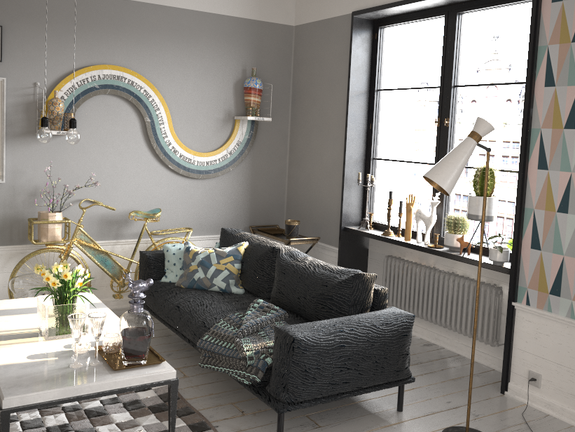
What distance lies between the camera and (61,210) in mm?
4896

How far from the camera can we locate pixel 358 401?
3765 millimetres

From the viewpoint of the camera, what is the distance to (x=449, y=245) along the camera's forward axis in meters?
4.44

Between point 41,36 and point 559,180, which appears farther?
point 41,36

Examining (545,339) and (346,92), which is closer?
(545,339)

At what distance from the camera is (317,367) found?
3.17 m

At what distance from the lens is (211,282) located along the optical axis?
14.8ft

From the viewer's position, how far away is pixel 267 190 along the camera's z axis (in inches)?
239

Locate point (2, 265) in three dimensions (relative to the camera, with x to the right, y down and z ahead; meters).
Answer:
(-2.24, 0.39, 4.88)

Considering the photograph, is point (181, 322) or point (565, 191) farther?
point (181, 322)

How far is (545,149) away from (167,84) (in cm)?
318

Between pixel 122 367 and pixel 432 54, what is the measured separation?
46.8 m

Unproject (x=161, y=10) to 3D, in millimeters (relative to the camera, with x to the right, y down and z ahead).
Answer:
(-1085, -1769, 5253)

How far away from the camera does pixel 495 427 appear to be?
139 inches

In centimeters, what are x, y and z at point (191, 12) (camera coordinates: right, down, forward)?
(-85, -180, 540)

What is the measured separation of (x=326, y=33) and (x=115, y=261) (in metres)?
2.72

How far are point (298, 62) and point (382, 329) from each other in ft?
10.8

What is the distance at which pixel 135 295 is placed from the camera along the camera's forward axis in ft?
9.16

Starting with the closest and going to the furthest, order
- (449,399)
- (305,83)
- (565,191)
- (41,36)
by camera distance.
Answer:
(565,191) < (449,399) < (41,36) < (305,83)

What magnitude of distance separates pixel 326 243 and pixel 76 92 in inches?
98.2

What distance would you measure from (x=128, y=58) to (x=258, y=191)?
1.74 metres

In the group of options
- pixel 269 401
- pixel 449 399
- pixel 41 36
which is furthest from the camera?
pixel 41 36

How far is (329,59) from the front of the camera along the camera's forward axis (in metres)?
5.50
